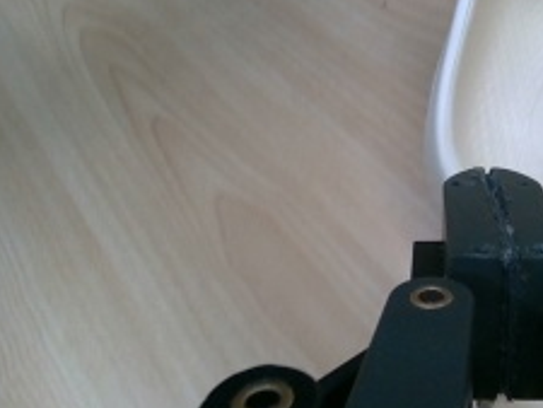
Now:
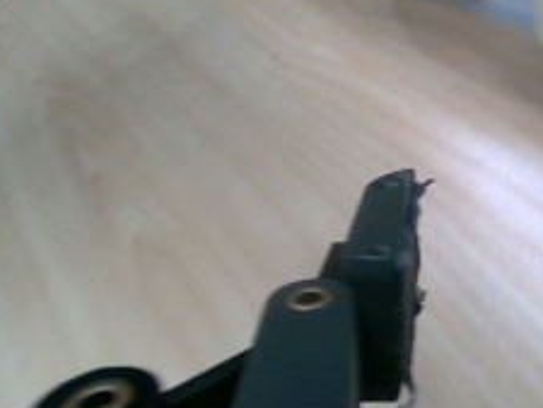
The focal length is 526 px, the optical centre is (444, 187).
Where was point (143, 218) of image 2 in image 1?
[225, 174]
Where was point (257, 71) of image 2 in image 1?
[361, 18]
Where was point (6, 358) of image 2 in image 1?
[44, 332]
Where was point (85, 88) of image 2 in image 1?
[133, 21]
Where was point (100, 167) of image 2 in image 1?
[160, 112]
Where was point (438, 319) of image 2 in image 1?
out of view
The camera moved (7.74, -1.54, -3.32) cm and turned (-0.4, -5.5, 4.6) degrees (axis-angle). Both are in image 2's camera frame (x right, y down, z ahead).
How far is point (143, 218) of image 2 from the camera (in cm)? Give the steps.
Match in image 1: (225, 174)
Lens distortion: small
Without the rotation = (225, 174) rotated by (0.4, 5.5, -4.6) degrees = (282, 186)
Shift in x = 282 − 143 = 139 px
Pixels from centre = 282 − 444 = -162 px
Depth = (focal length × move right − pixels from centre × move ahead) ÷ shift = (526 × 7.74 − (-162) × (-3.32)) ÷ 139 = (4071.24 − 537.84) ÷ 139 = 3533.4 ÷ 139 = 25.4 cm
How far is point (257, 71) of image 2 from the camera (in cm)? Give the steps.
Match in image 1: (361, 18)
Lens distortion: small
Without the rotation = (361, 18) rotated by (0.4, 5.5, -4.6) degrees = (399, 21)
Shift in x = 399 − 257 = 142 px
Pixels from centre = 399 − 444 = -45 px
Depth = (focal length × move right − pixels from centre × move ahead) ÷ shift = (526 × 7.74 − (-45) × (-3.32)) ÷ 142 = (4071.24 − 149.4) ÷ 142 = 3921.84 ÷ 142 = 27.6 cm
